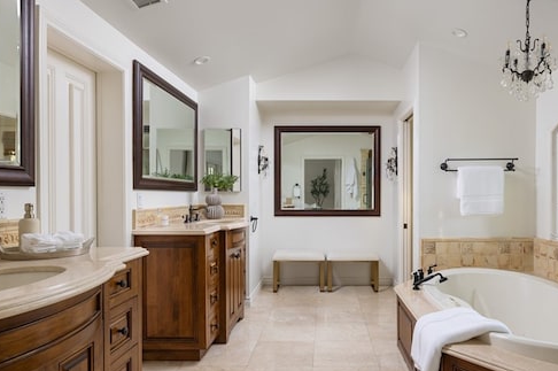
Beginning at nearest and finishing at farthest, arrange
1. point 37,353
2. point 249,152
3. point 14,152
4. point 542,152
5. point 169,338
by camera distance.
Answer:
point 37,353, point 14,152, point 169,338, point 542,152, point 249,152

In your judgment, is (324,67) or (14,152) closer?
(14,152)

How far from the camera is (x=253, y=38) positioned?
3.43 metres

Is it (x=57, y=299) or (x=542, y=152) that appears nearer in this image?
(x=57, y=299)

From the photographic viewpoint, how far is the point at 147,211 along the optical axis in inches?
118

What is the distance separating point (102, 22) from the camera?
8.28 ft

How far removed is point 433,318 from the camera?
6.72ft

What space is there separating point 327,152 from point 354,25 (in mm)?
1687

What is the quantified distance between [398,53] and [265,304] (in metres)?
3.00

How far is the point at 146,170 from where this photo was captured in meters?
2.99

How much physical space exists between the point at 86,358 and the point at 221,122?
3163mm

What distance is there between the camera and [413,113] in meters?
3.71

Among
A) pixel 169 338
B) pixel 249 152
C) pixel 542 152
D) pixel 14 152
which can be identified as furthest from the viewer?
pixel 249 152

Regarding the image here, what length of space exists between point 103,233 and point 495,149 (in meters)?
3.27

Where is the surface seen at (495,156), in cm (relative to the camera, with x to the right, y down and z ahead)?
(197, -26, 336)

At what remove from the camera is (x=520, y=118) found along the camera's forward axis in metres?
3.36

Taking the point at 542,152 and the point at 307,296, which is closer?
the point at 542,152

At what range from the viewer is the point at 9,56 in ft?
5.82

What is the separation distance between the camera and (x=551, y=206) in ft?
10.2

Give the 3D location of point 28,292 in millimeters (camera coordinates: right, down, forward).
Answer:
(-617, 266, 1008)

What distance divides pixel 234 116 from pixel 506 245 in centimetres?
297

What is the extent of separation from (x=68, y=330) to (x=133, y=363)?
752 millimetres

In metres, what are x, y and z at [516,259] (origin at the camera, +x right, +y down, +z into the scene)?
(2.15, 0.66, 3.29)
